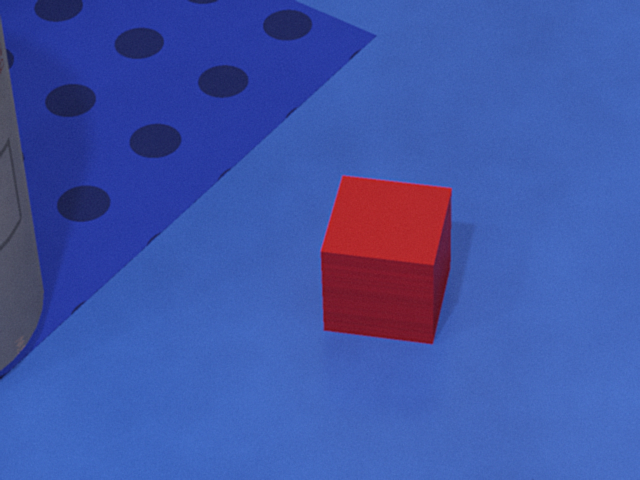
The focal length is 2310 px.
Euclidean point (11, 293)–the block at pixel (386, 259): 10.2 cm.
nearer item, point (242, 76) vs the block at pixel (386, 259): The block at pixel (386, 259).
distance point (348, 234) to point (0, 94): 10.6 cm.
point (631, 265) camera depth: 66.7 cm.
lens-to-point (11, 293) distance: 62.5 cm.
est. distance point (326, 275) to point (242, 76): 11.8 cm.
